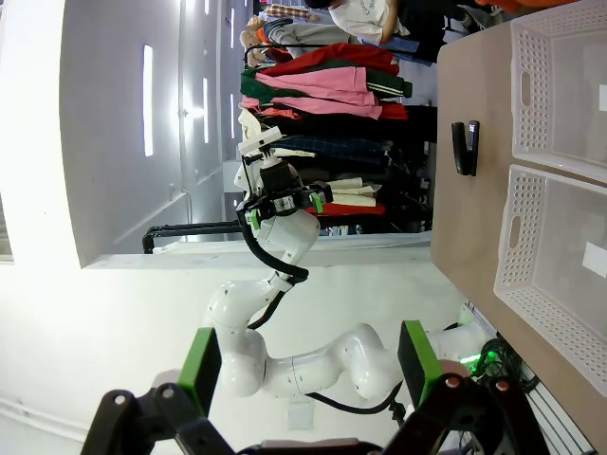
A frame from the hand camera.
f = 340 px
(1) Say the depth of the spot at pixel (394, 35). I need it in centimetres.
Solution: Approximately 183.3 centimetres.
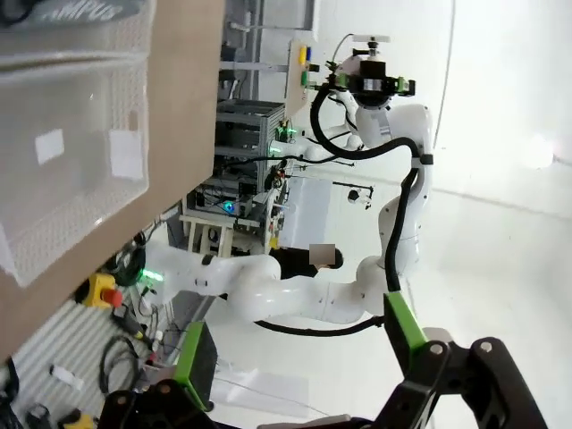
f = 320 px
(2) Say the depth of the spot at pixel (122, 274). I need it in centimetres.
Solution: Approximately 75.0 centimetres.
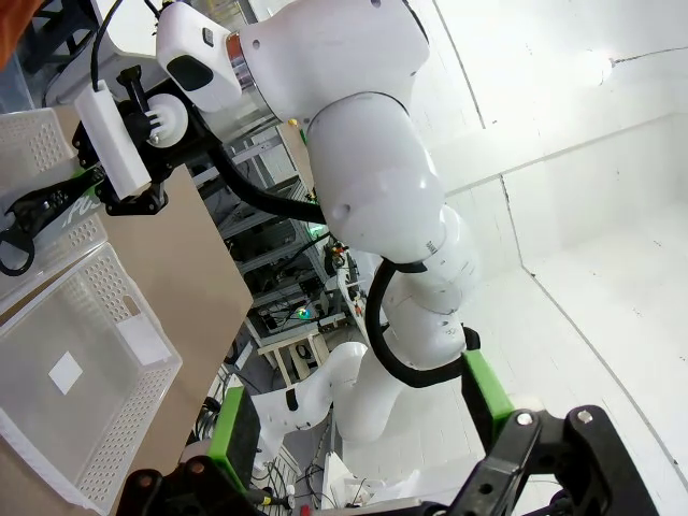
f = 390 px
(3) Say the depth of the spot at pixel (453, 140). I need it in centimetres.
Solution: Approximately 372.7 centimetres.
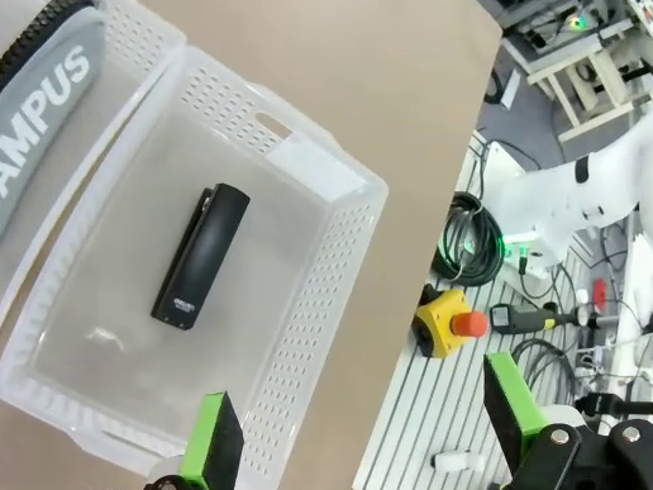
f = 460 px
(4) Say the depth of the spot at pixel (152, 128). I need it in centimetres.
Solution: Approximately 37.1 centimetres.
